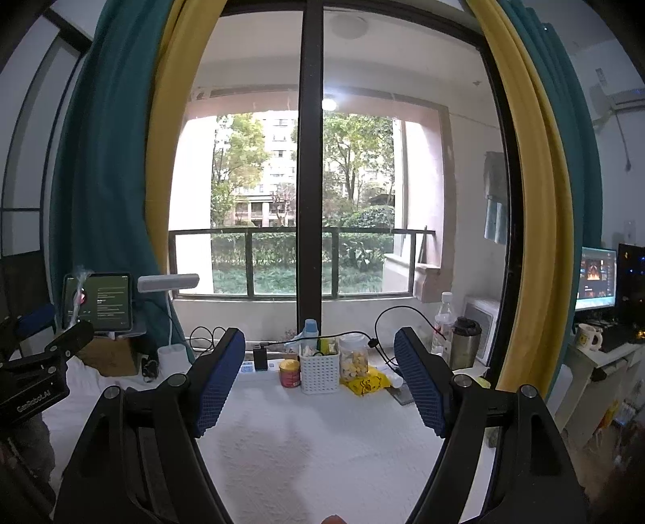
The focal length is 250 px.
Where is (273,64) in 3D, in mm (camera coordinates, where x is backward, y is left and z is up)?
(-630, 155, 676)

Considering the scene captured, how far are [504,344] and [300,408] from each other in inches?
29.45

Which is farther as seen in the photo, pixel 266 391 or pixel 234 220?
pixel 234 220

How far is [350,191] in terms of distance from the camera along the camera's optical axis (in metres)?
0.712

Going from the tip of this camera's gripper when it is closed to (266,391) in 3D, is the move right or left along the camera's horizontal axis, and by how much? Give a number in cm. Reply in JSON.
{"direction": "left", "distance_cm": 13.7}

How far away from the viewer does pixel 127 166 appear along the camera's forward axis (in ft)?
1.454

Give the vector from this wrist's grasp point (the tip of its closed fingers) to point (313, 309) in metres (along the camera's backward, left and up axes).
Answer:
(-0.557, 0.020, -0.091)

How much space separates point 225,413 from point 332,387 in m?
0.262

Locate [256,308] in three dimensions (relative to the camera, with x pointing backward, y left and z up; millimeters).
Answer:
(-753, 197, -139)

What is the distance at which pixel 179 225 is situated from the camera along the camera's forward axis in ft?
2.279

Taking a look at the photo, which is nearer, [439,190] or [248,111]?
[248,111]

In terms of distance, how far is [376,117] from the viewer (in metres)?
0.679

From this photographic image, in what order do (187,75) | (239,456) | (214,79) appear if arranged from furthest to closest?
(214,79) > (187,75) > (239,456)

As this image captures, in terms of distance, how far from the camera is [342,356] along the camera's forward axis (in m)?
0.549

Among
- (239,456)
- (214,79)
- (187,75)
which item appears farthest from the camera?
(214,79)

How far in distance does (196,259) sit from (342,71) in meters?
0.782

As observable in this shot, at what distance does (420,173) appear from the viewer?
0.728 meters

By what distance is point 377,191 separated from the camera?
2.371ft

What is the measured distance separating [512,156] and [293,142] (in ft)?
2.525

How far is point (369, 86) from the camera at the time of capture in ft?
2.155

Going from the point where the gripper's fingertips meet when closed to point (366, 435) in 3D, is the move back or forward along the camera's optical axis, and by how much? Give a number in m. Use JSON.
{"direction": "forward", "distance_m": 0.274}

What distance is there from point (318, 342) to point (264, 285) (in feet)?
0.876

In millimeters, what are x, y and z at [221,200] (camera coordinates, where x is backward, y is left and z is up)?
(-700, 298, 194)

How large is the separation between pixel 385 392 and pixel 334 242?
1.452 feet

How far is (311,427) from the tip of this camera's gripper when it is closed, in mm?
433

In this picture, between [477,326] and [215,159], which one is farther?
[215,159]

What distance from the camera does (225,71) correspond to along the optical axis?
0.617 meters
